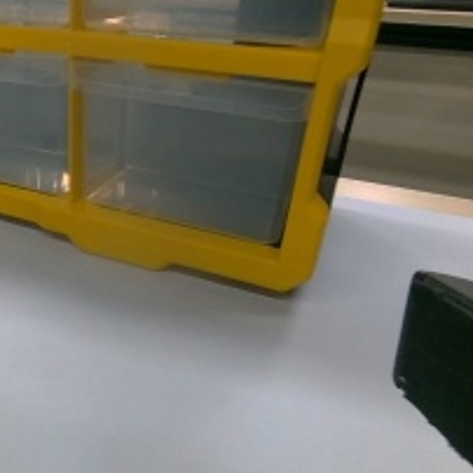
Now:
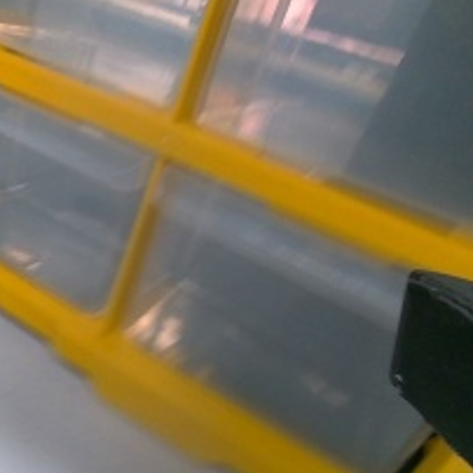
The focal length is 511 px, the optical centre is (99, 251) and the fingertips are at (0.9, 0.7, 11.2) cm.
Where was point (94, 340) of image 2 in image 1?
[67, 208]
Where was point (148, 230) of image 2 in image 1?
[80, 111]
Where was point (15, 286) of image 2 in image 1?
[5, 191]
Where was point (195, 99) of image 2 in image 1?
[81, 13]
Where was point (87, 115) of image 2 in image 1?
[14, 45]
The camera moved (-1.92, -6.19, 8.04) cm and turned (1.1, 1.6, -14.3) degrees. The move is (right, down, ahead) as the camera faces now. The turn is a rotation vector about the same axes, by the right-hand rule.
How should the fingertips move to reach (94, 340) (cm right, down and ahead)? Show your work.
In image 1: (67, 208)
Lens distortion: small
Corrected for the turn = (67, 208) rotated by (-1.1, -1.6, 14.3) degrees = (63, 209)
Shift in y = 209 - 340 = -131 px
Pixels from centre = 209 - 251 = -42 px
Depth = (focal length * move down - pixels from centre * move ahead) / shift = (511 * (-6.19) - (-42) * 8.04) / (-131) = (-3163.09 - (-337.68)) / (-131) = -2825.41 / (-131) = 21.6 cm
Right of the camera = (x - centre x) * depth / focal length = (94 - 99) * 21.6 / 511 = -0.2 cm
Down from the camera = (y - centre y) * depth / focal length = (340 - 251) * 21.6 / 511 = 3.8 cm
Offset = (right, down, depth) - fingertips = (-0.2, 3.8, 21.6) - (0.9, 0.7, 11.2) = (-1.1, 3.1, 10.4) cm
Between the fingers? no
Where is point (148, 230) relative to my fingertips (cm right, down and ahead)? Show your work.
In image 1: (80, 111)
Lens distortion: small
Corrected for the turn = (80, 111) rotated by (-1.1, -1.6, 14.3) degrees = (100, 119)
Shift in y = 119 - 230 = -111 px
Pixels from centre = 119 - 251 = -132 px
Depth = (focal length * move down - pixels from centre * move ahead) / shift = (511 * (-6.19) - (-132) * 8.04) / (-111) = (-3163.09 - (-1061.28)) / (-111) = -2101.81 / (-111) = 18.9 cm
Right of the camera = (x - centre x) * depth / focal length = (148 - 99) * 18.9 / 511 = 1.8 cm
Down from the camera = (y - centre y) * depth / focal length = (230 - 251) * 18.9 / 511 = -0.8 cm
Offset = (right, down, depth) - fingertips = (1.8, -0.8, 18.9) - (0.9, 0.7, 11.2) = (0.9, -1.5, 7.7) cm
Between the fingers? no
